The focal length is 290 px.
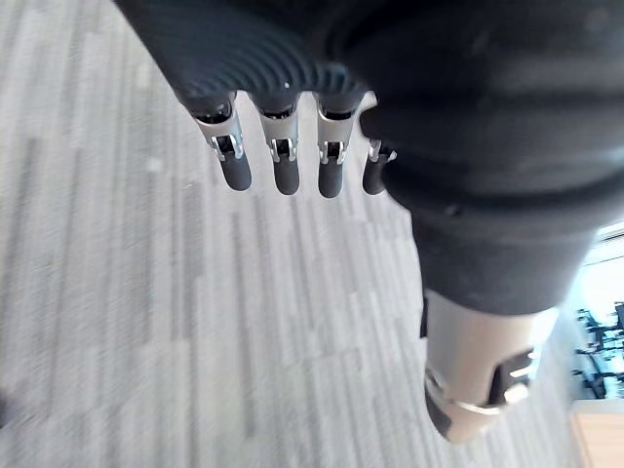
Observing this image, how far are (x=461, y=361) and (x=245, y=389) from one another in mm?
698

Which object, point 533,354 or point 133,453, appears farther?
point 133,453

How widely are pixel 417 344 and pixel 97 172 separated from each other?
1164 mm

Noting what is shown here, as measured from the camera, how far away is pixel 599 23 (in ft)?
0.114

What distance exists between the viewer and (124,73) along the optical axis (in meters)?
0.690

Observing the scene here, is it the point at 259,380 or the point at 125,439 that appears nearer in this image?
the point at 125,439

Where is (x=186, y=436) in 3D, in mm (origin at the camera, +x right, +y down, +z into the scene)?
(-252, 364, 553)

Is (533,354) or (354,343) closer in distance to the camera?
(533,354)

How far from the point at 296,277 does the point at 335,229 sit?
0.885ft

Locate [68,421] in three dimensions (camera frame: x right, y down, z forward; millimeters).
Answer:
(-391, 279, 453)

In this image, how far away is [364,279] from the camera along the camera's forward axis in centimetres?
107.9

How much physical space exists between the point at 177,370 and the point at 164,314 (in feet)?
0.366

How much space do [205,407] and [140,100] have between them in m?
0.698

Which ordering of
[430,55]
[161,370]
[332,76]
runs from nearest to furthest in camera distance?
[430,55], [332,76], [161,370]

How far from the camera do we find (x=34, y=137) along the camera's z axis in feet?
1.757

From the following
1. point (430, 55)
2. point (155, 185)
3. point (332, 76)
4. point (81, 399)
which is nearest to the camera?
point (430, 55)

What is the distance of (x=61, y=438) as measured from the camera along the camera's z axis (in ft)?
1.449

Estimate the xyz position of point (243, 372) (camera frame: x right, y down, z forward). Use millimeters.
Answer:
(-175, 294, 665)

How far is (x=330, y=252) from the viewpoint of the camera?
0.995 metres

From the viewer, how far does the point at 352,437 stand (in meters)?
0.822

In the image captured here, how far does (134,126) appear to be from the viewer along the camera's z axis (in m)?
0.669

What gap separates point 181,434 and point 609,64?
27.67 inches

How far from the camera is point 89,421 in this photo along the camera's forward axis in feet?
1.537
